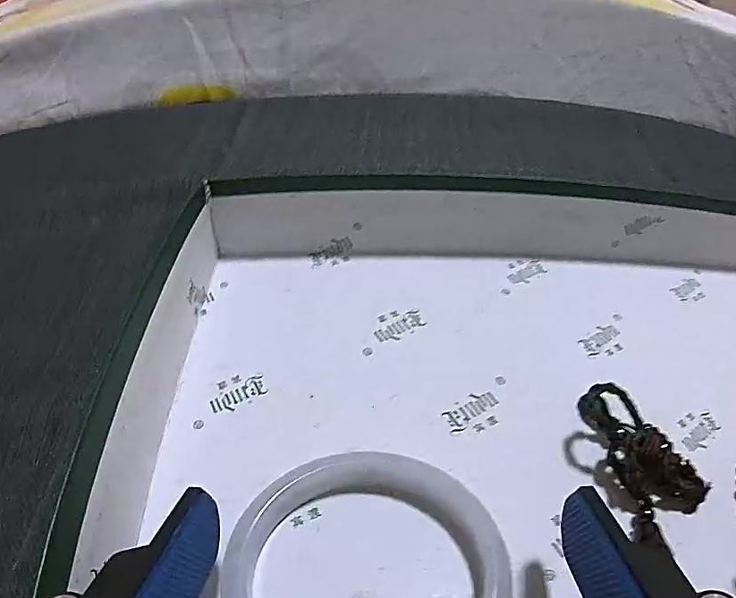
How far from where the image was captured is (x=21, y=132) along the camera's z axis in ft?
1.39

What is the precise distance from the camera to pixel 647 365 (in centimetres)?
17.4

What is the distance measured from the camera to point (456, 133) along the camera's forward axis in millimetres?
351

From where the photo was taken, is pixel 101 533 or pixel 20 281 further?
pixel 20 281

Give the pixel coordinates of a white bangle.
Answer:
[366,588]

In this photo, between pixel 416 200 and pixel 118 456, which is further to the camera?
pixel 416 200

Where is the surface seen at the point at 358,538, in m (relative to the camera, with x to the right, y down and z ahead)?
(-0.003, 0.061, 0.131)

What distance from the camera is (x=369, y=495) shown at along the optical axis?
14.1cm

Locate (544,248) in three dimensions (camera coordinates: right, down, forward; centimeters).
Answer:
(7.1, -2.1, 21.6)

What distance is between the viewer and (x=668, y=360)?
17.5 cm

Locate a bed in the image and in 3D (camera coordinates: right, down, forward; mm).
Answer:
(303, 21), at (-55, -233, 418)

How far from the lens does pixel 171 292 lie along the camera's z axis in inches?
6.78

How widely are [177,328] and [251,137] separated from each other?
21.4cm

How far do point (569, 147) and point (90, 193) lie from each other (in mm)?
298

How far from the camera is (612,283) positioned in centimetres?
20.7

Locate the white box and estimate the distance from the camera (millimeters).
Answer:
(536, 244), 215 millimeters

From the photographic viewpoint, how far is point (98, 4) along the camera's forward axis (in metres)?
0.48

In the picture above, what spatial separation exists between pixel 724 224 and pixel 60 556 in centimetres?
26.4

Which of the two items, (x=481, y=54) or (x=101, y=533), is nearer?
(x=101, y=533)

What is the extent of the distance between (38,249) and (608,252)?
26.4 centimetres
